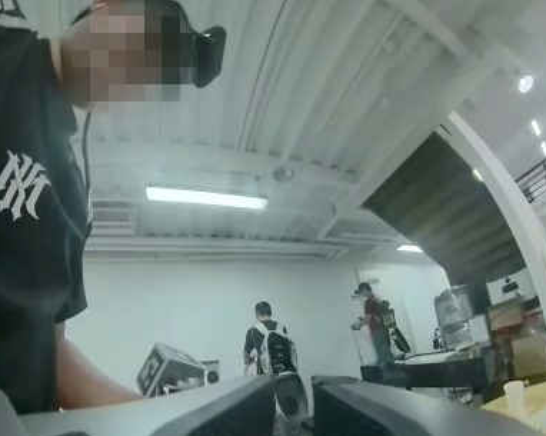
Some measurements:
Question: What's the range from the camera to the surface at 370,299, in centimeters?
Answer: About 290 centimeters from the camera.

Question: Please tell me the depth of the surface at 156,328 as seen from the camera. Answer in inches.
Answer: Depth: 93 inches.

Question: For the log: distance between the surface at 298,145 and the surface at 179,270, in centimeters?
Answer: The distance is about 226 centimeters.

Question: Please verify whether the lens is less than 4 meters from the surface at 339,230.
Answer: Yep

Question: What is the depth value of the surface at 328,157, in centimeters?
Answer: Maybe 231 centimeters.

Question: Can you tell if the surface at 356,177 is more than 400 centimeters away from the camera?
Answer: Nope

